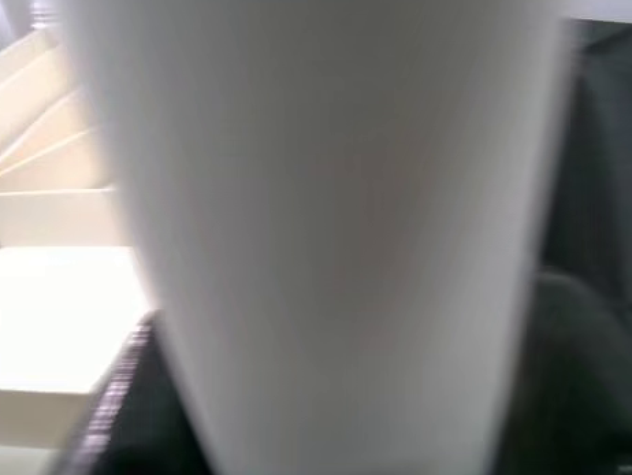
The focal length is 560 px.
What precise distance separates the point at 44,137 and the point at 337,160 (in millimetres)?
321

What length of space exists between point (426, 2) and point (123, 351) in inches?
2.01

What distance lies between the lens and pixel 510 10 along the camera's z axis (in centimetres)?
4.6

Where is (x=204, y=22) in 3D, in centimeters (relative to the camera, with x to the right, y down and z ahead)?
(-0.9, -1.7, 4.4)

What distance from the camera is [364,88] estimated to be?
4.6cm

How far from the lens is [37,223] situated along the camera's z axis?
0.922 ft

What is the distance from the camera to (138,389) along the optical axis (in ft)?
0.199

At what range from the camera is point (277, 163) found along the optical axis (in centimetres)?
4.9

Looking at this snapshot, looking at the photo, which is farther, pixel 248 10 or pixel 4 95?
pixel 4 95

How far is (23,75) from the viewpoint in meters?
0.419

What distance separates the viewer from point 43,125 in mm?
327

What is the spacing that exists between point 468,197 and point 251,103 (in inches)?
0.89

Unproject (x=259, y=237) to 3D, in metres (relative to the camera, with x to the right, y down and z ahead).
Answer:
(-0.005, 0.000, 0.053)

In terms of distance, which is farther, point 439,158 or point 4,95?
point 4,95

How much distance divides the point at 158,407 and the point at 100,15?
1.54 inches

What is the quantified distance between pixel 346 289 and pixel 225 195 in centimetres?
1.5

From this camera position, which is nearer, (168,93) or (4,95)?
(168,93)

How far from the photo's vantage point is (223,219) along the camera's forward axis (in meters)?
0.053

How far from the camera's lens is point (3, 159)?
305 mm

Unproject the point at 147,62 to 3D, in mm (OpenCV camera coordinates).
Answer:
(-14, -15, 47)
